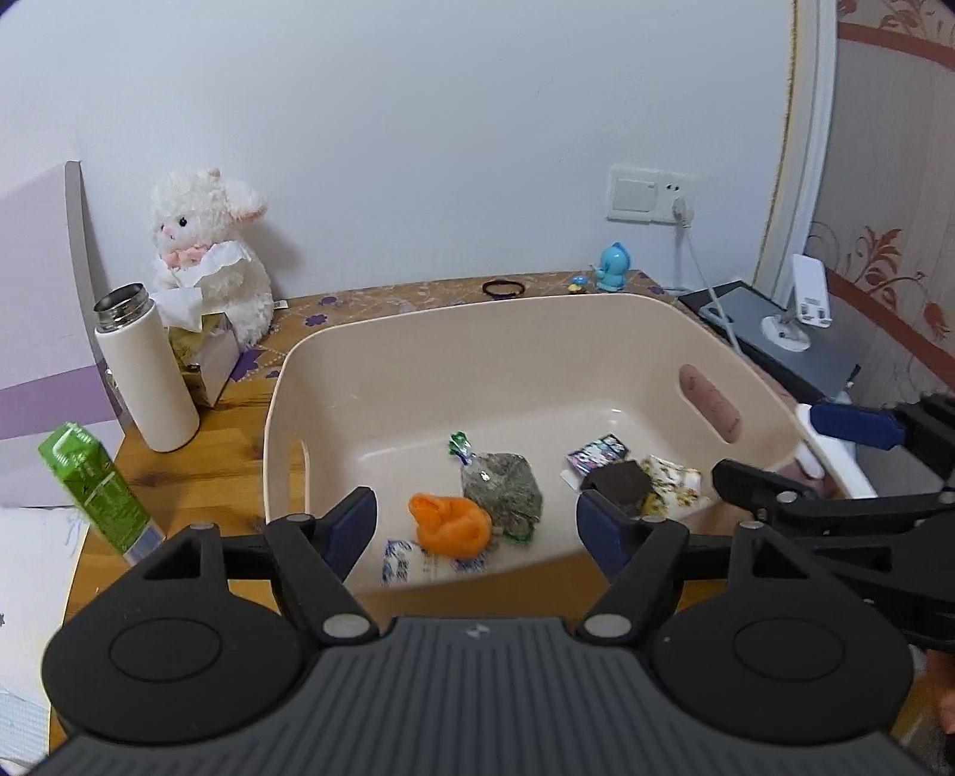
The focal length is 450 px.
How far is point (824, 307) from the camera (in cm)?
54.2
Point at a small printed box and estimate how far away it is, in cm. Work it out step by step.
Location: (597, 452)
Edges: (563, 478), (620, 440)
Size in pixels = √((620 − 563)² + (478 − 440)²) = 69 px
Real size ≈ 5.4 cm
Distance from the camera = focal length × real size / size in pixels = 450 × 5.4 / 69 = 35.2 cm
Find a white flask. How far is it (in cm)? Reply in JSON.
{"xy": [147, 370], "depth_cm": 30.4}
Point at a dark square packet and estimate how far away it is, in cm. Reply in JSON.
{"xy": [618, 485], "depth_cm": 30.1}
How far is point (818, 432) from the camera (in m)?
0.184
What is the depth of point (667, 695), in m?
0.044
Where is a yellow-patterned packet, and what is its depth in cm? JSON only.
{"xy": [672, 485], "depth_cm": 32.2}
